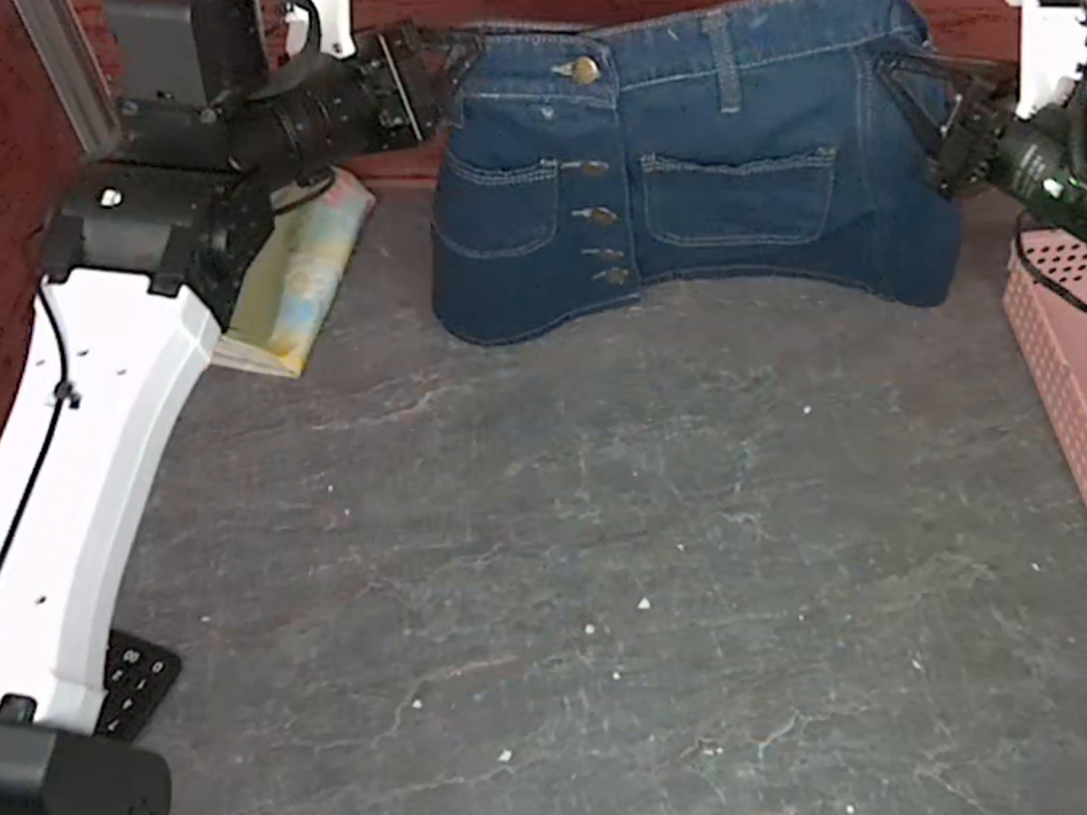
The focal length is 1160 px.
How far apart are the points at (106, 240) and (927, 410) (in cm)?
75.7
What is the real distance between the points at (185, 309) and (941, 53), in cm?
45.4
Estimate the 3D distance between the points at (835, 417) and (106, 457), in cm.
71.9
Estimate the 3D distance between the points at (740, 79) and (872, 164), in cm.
10.6
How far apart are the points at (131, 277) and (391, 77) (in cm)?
18.0
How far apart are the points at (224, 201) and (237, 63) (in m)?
0.065
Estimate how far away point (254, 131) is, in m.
0.584
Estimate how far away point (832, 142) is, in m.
0.749
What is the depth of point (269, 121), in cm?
58.5
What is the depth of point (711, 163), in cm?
76.0
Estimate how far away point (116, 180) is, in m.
0.515
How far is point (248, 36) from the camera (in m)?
0.544
